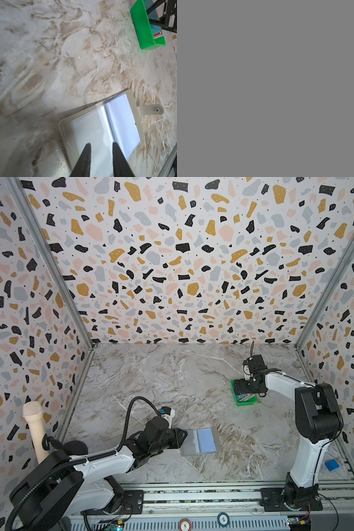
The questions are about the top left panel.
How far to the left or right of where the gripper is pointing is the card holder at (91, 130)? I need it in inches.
left by 0.5 in
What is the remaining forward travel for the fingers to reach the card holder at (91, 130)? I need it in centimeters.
3.9 cm
